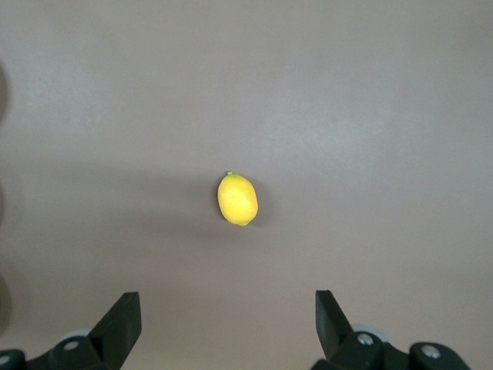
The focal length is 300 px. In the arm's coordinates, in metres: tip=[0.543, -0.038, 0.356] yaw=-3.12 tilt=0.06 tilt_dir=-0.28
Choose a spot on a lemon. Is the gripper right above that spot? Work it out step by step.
Lemon: at (236, 196)
Where the gripper would land: (250, 204)
Error right in the image: about -0.021 m
Error up in the image: about 0.012 m
Image right, in the arm's axes = (cos(yaw), sin(yaw)) = (cos(-3.12), sin(-3.12)) = (-1.000, -0.022)
Image up, in the arm's axes = (-sin(yaw), cos(yaw)) = (0.022, -1.000)
Move = error right * image right + error up * image up = -0.021 * (-1.000, -0.022) + 0.012 * (0.022, -1.000) = (0.021, -0.012) m
New position = tip + move = (0.543, -0.038) + (0.021, -0.012) = (0.564, -0.050) m
Distance to move = sqrt(0.021^2 + (-0.012)^2) = 0.024 m
Lined up (within 0.02 m)? 0.024 >= 0.02, so no
